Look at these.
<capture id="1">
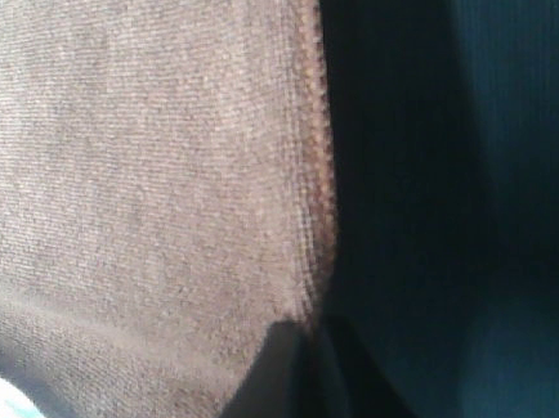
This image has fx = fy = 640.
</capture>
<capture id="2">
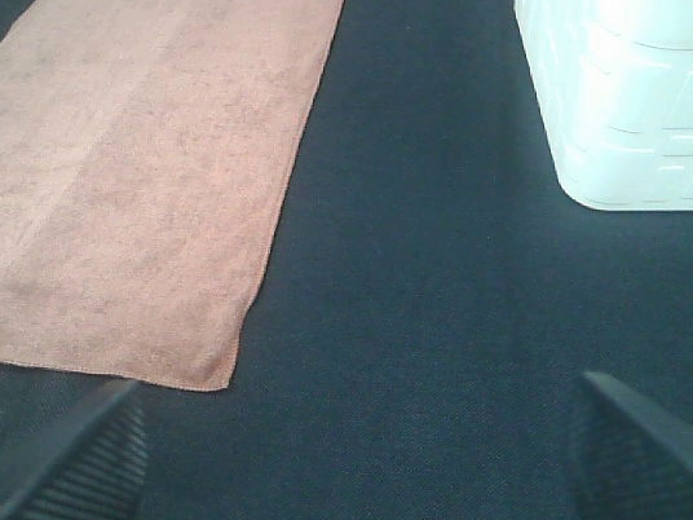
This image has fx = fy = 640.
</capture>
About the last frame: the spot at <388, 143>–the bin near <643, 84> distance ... 0.20 metres
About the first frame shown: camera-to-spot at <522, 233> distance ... 0.12 metres
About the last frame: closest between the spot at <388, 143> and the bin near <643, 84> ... the bin near <643, 84>
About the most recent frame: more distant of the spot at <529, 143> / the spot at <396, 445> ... the spot at <529, 143>
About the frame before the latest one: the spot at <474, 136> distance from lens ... 0.12 metres
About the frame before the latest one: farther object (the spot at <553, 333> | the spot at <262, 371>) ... the spot at <553, 333>
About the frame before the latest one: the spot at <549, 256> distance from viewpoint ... 0.12 metres
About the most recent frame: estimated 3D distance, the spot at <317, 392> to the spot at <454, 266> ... 0.12 metres
